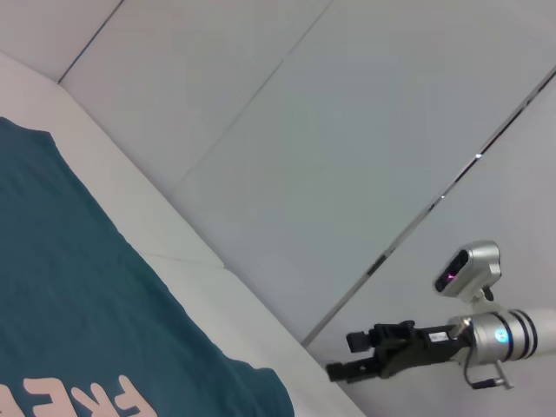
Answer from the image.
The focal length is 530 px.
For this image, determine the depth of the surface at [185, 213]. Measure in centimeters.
99.3 centimeters.
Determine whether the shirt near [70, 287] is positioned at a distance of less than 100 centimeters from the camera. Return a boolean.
True
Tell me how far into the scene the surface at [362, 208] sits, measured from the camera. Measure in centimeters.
87.0 centimeters.
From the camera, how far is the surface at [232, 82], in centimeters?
99.4 centimeters.
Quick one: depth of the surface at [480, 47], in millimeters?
834 millimeters.
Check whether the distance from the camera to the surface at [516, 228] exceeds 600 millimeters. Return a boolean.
True
